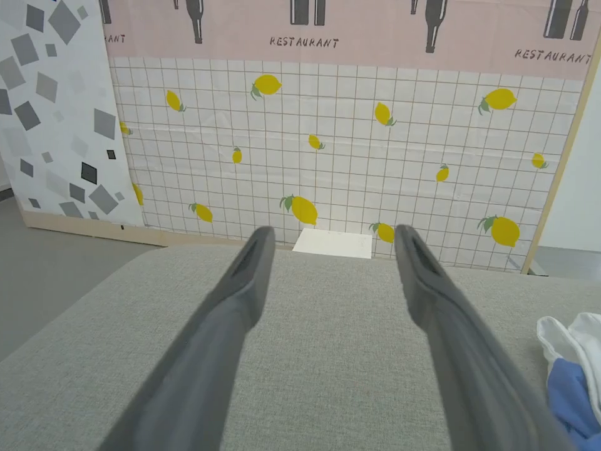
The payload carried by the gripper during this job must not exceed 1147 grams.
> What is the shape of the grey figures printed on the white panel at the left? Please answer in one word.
Square
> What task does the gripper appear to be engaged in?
Possibly handling fabric, though unclear
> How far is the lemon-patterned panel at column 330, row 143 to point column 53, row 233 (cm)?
A straight line from the lemon-patterned panel at column 330, row 143 to point column 53, row 233 would be 116.8 cm long.
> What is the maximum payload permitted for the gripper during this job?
1147 grams
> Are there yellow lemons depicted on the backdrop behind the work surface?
Yes, yellow lemons are depicted on the backdrop.
